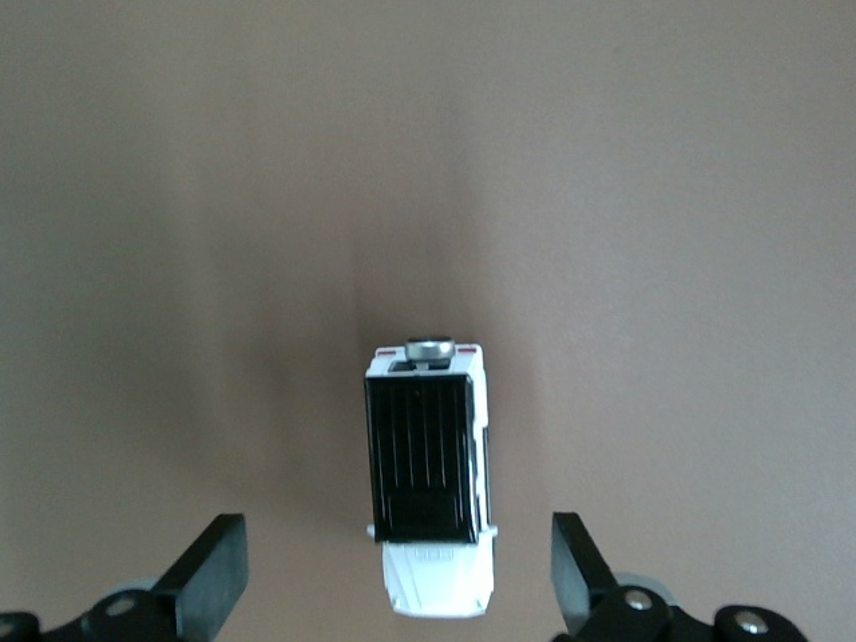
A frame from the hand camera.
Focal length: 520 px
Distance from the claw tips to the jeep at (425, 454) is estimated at 1.6 inches.
